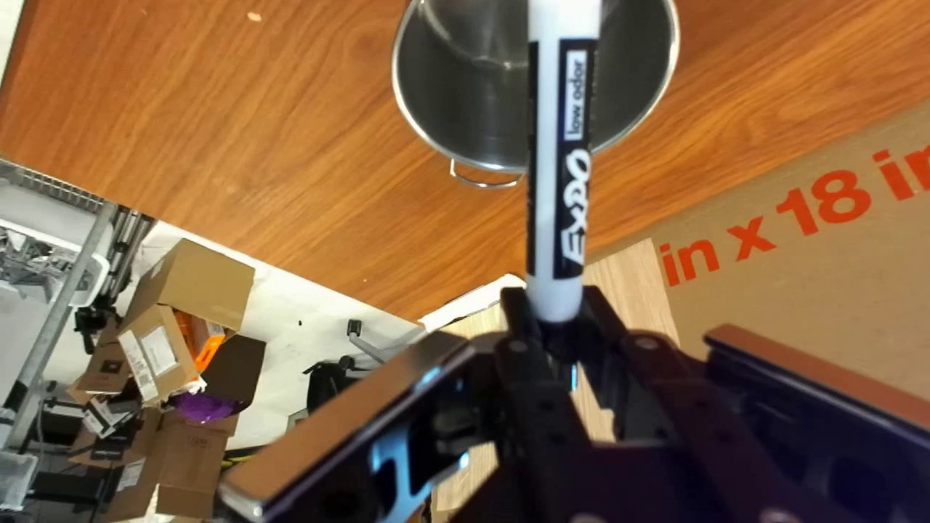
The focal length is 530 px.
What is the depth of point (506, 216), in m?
0.364
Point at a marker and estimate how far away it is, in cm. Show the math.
Location: (563, 120)
Endpoints: (529, 161), (590, 161)
Size in the image = 590 - 529 = 61 px
True size ≈ 1.6 cm
Distance = focal length · true size / size in the image = 530 · 1.6 / 61 = 13.9 cm
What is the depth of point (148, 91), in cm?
28.1
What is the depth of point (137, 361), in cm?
152.6
